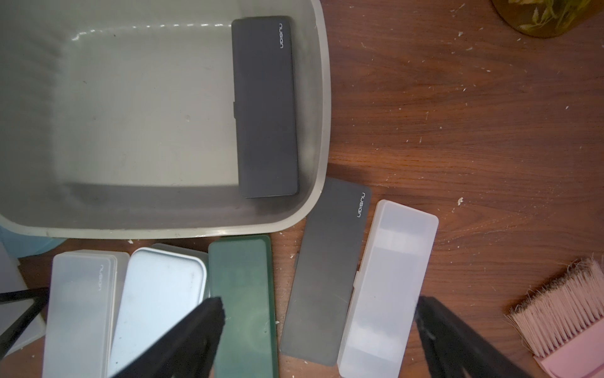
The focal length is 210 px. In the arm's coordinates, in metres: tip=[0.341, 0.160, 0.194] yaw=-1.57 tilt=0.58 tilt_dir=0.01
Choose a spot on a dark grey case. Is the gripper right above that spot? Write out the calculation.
Dark grey case: at (334, 231)
Where the gripper would land: (311, 252)
Offset right in the image ≈ 0.027 m
Offset up in the image ≈ 0.023 m
Image right, in the arm's axes = (cos(yaw), sin(yaw)) = (cos(-1.57), sin(-1.57)) = (0.001, -1.000)
Image up, in the arm's axes = (-sin(yaw), cos(yaw)) = (1.000, 0.001)
Move = offset right × image right + offset up × image up = 0.027 × (0.001, -1.000) + 0.023 × (1.000, 0.001) = (0.023, -0.027) m
Target = tip + move = (0.341, 0.160) + (0.023, -0.027) = (0.364, 0.133) m
Distance to move = √(0.023² + (-0.027)²) = 0.035 m
Lined up (within 0.02 m)? 0.035 ≥ 0.02, so no
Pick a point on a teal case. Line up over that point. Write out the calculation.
Teal case: at (240, 264)
Where the gripper would land: (311, 252)
Offset right in the image ≈ -0.081 m
Offset up in the image ≈ -0.013 m
Image right, in the arm's axes = (cos(yaw), sin(yaw)) = (cos(-1.57), sin(-1.57)) = (0.001, -1.000)
Image up, in the arm's axes = (-sin(yaw), cos(yaw)) = (1.000, 0.001)
Move = offset right × image right + offset up × image up = -0.081 × (0.001, -1.000) + (-0.013) × (1.000, 0.001) = (-0.013, 0.081) m
Target = tip + move = (0.341, 0.160) + (-0.013, 0.081) = (0.328, 0.241) m
Distance to move = √((-0.013)² + 0.081²) = 0.082 m
Lined up before the move (within 0.02 m)? 0.082 ≥ 0.02, so no
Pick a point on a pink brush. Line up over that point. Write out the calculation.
Pink brush: at (556, 319)
Where the gripper would land: (311, 252)
Offset right in the image ≈ 0.303 m
Offset up in the image ≈ -0.075 m
Image right, in the arm's axes = (cos(yaw), sin(yaw)) = (cos(-1.57), sin(-1.57)) = (0.001, -1.000)
Image up, in the arm's axes = (-sin(yaw), cos(yaw)) = (1.000, 0.001)
Move = offset right × image right + offset up × image up = 0.303 × (0.001, -1.000) + (-0.075) × (1.000, 0.001) = (-0.075, -0.303) m
Target = tip + move = (0.341, 0.160) + (-0.075, -0.303) = (0.266, -0.143) m
Distance to move = √((-0.075)² + (-0.303)²) = 0.312 m
Lined up before the move (within 0.02 m)? 0.312 ≥ 0.02, so no
